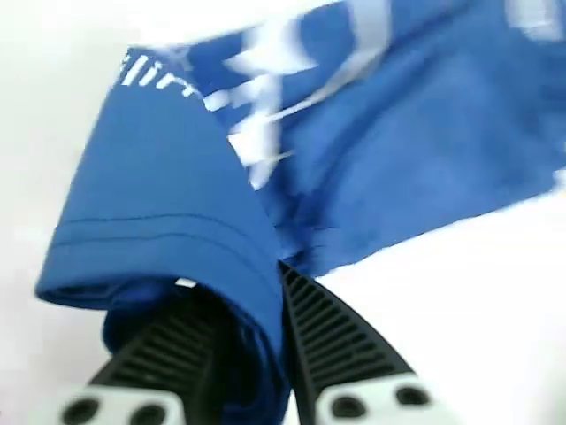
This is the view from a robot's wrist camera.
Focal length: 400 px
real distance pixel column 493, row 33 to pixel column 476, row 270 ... 5.0 inches
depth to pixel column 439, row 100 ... 7.8 inches
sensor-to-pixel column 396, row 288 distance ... 9.5 inches
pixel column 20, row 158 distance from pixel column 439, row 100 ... 8.9 inches
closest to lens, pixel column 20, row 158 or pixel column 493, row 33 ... pixel column 493, row 33
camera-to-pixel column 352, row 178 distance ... 7.9 inches
